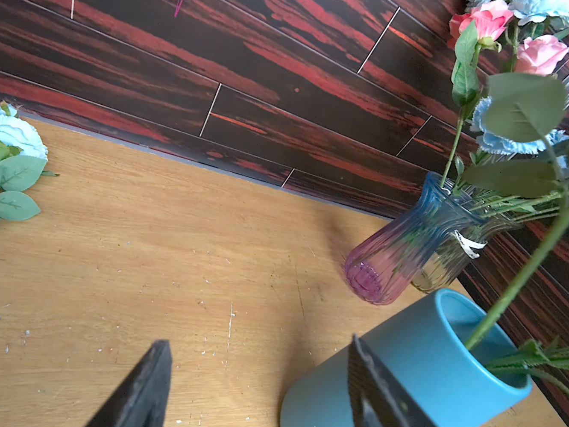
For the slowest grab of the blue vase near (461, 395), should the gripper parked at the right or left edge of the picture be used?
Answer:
left
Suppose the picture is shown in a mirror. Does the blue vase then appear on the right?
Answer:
no
